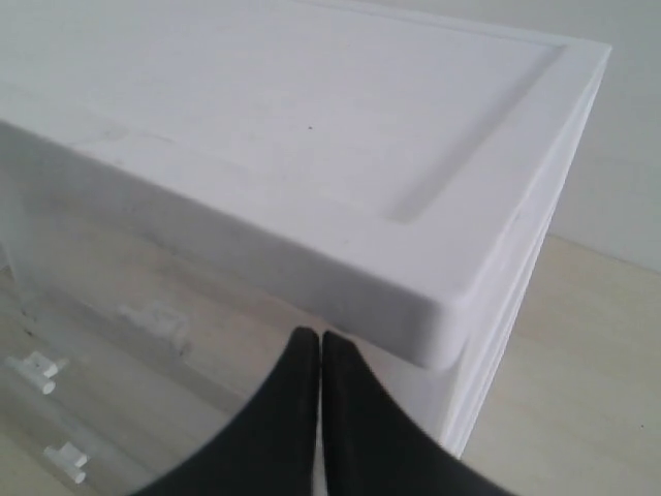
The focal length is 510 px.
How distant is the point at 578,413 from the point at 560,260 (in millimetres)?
178

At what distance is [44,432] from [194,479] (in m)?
0.302

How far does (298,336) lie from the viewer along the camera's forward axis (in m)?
0.109

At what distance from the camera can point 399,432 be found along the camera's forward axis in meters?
0.075

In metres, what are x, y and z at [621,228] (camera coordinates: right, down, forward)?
(0.267, 0.002, 0.469)

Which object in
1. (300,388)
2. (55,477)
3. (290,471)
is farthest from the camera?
(55,477)

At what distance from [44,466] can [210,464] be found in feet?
0.935

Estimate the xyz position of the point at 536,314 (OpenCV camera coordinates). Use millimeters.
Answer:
(168, 71, 415)

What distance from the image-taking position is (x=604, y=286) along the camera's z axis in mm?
451

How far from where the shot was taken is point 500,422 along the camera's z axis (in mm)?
328

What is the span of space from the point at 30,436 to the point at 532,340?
344 millimetres

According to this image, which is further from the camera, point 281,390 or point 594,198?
point 594,198

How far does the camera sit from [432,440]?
0.073 m

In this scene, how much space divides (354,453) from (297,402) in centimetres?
1.6

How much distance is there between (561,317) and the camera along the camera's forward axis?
41.4 centimetres

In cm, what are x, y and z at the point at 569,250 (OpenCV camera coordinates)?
(23.2, 2.3, 49.6)

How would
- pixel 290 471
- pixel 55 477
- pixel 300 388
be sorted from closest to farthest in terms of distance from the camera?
pixel 290 471 → pixel 300 388 → pixel 55 477

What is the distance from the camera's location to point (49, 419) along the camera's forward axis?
0.311m

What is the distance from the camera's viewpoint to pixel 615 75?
1.355ft

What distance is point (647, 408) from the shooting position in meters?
0.342

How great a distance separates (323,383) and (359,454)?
1.09 inches

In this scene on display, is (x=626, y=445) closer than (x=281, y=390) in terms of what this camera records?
No

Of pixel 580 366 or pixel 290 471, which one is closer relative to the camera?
pixel 290 471
